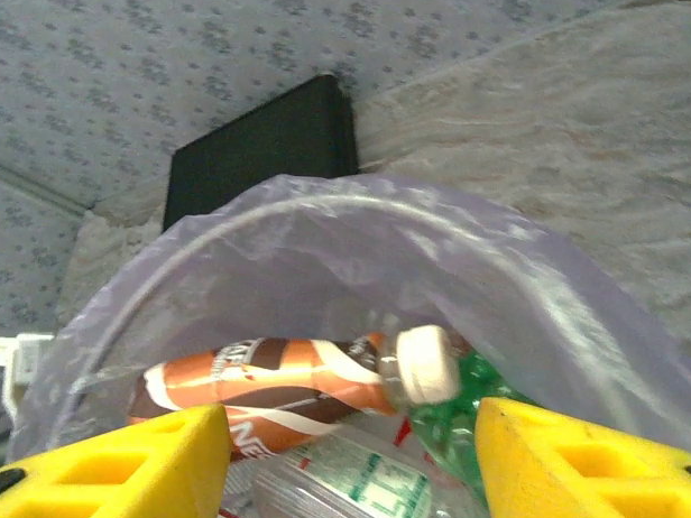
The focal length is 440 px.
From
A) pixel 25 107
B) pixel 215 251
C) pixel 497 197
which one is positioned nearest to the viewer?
pixel 215 251

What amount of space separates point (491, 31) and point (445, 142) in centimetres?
15.5

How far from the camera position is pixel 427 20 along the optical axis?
52.3cm

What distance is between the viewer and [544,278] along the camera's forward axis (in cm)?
13.0

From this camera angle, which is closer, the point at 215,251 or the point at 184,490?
the point at 184,490

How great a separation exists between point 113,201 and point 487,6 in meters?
0.743

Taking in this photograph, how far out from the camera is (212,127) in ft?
2.317

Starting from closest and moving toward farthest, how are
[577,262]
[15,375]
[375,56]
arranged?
[577,262]
[15,375]
[375,56]

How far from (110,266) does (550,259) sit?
0.809m

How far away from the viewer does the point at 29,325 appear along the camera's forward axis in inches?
32.12

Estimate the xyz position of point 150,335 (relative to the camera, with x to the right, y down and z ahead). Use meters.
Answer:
(-0.103, 0.041, 0.231)

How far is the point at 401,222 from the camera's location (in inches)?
6.64

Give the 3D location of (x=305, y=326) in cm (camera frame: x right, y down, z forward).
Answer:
(-2.5, 4.2, 27.2)

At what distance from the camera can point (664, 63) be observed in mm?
421

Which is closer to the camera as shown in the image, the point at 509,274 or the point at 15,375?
the point at 509,274

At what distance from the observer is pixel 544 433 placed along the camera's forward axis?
0.240 feet

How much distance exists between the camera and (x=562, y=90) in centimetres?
46.6

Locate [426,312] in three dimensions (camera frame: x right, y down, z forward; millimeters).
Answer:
(38, 25, 207)

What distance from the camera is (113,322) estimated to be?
0.223 metres

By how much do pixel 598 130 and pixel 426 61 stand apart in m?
0.245

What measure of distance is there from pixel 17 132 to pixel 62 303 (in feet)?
1.011

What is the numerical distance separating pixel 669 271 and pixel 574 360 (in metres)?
0.310

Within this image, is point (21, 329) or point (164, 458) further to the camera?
point (21, 329)
